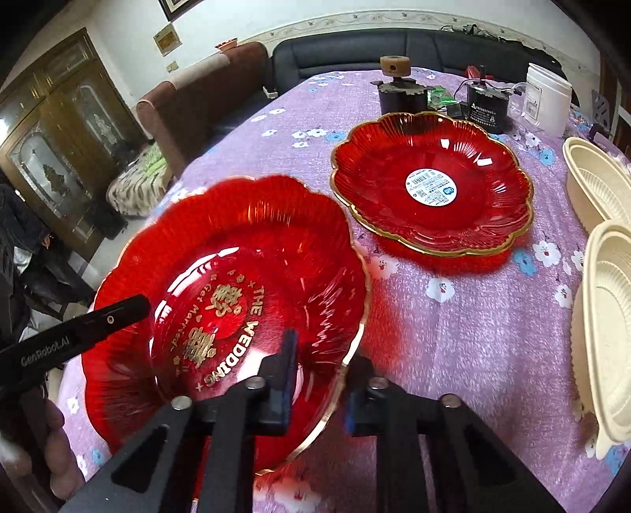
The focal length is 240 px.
How far back from the lens is the white sticker located at <432, 186>? Use a full sentence. Answer: Along the camera's viewing axis, the white sticker located at <432, 186> is 6.7 inches out.
Estimate how far from the lens pixel <215, 254> is. Use a full sentence. Answer: The z-distance from the camera to pixel <215, 254> is 7.4 inches.
Compute the depth of pixel <490, 397> in camera coordinates. Use a full sentence. Answer: Measured from the camera, pixel <490, 397> is 3.6 inches away.
Is pixel <140, 243> or pixel <285, 427> the nearer one? Use a full sentence. Answer: Depth-wise, of pixel <140, 243> and pixel <285, 427>, the nearer is pixel <285, 427>.
